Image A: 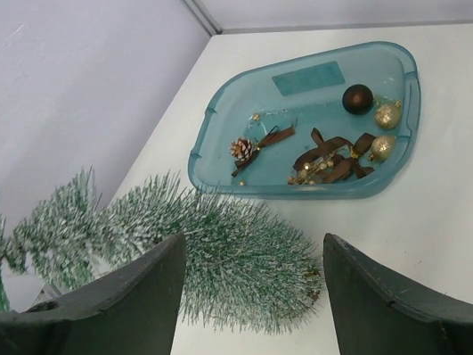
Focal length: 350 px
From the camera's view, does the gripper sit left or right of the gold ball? Left
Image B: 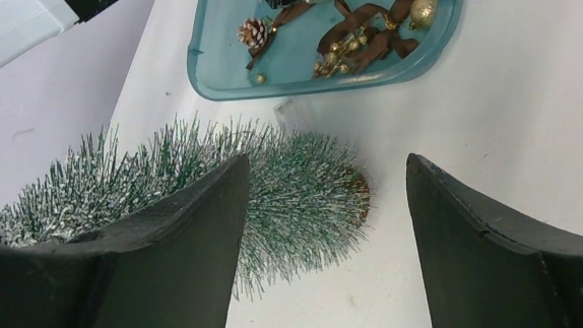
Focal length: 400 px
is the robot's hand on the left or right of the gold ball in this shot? Left
